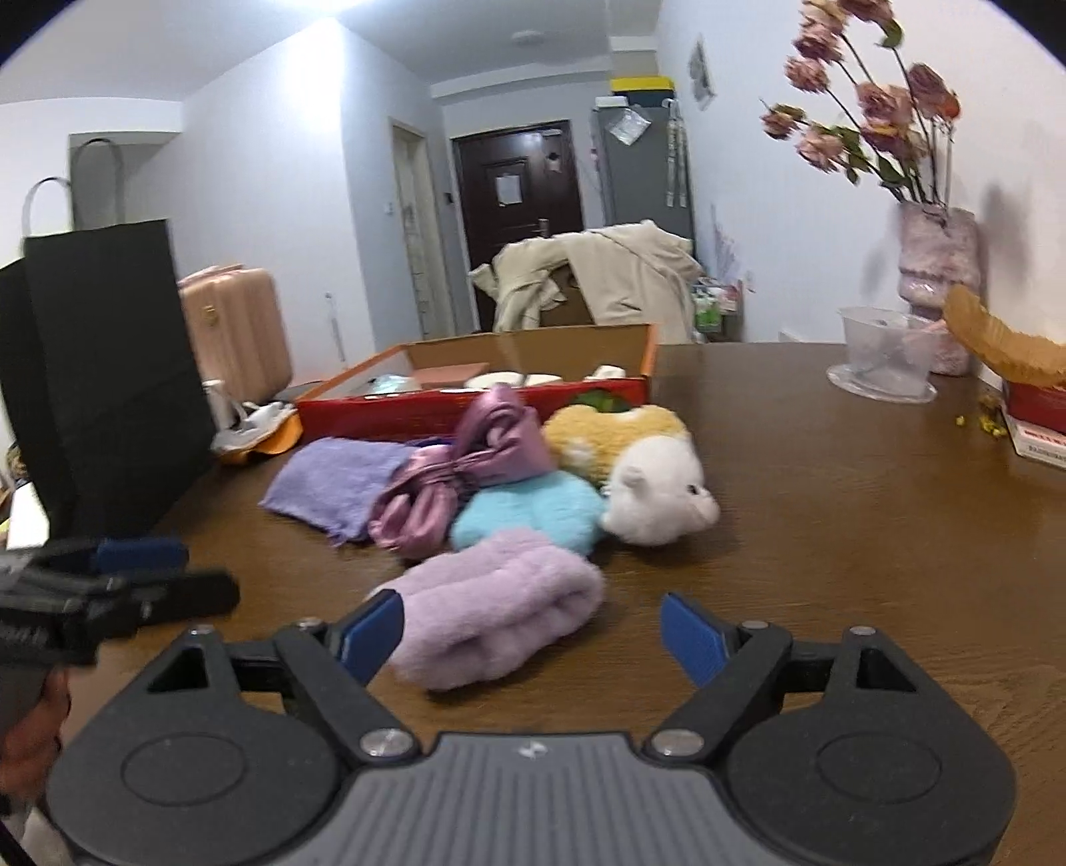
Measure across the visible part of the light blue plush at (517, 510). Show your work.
Physical size ~ 8.2 cm
Edge pixels: (463, 508), (601, 514)
Apparent size = sqrt((601 - 463)**2 + (514 - 508)**2) = 138 px
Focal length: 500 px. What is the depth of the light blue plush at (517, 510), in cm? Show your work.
Distance = focal length * physical size / apparent size = 500 * 8.2 / 138 = 29.7 cm
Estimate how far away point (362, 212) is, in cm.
260.3
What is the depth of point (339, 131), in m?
2.214
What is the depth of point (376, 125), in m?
2.627
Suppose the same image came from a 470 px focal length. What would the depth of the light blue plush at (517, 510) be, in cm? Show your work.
Distance = focal length * physical size / apparent size = 470 * 8.2 / 138 = 27.9 cm
